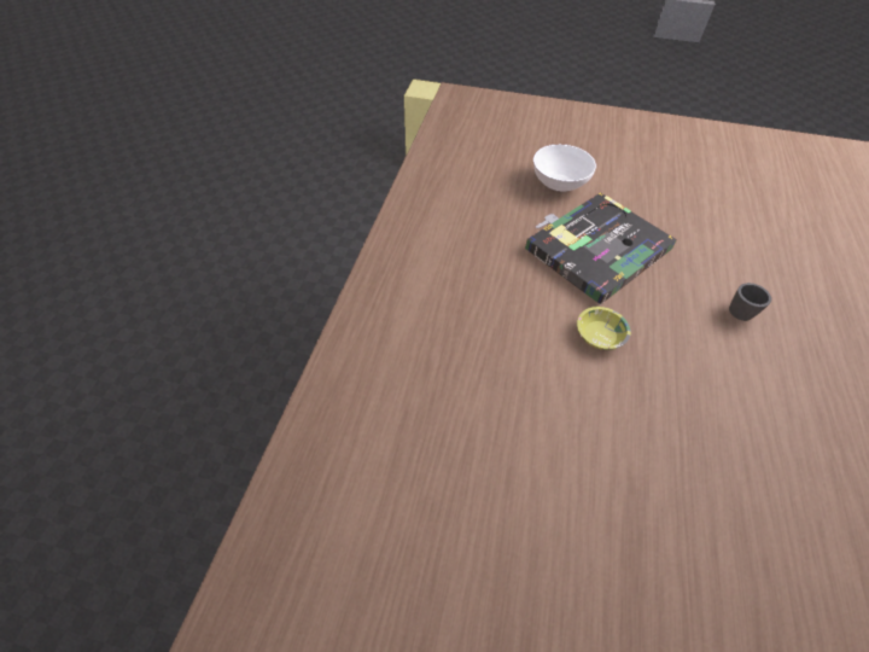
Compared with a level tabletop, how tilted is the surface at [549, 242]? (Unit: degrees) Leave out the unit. 0
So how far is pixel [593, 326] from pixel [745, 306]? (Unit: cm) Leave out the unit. 21.9
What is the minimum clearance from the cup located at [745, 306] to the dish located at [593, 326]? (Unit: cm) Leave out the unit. 16.9
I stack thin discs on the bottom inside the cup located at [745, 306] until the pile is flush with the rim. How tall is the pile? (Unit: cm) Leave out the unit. 3.5
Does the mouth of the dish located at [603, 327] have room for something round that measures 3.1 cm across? Yes.
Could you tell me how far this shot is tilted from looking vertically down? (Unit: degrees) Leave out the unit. 37
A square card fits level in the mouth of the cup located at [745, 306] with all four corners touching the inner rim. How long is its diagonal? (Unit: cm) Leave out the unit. 3.8
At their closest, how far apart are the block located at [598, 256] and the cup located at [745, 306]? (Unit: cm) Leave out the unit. 12.3
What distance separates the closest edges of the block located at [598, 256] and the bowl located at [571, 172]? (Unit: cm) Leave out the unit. 2.9
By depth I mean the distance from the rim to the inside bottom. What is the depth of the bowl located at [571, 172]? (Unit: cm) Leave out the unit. 4.4
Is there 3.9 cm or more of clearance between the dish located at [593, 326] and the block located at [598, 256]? No.
